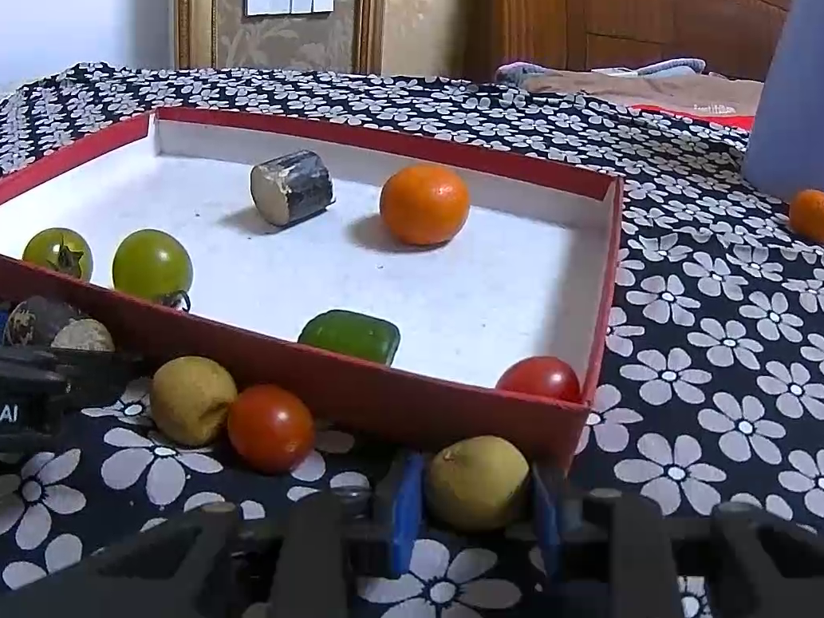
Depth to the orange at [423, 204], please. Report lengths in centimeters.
Roughly 27.2 cm.
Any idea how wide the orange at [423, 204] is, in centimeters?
4.3 cm
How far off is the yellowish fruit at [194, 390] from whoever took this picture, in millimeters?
Roughly 160 mm.
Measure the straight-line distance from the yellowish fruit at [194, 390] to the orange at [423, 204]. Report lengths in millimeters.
147 mm
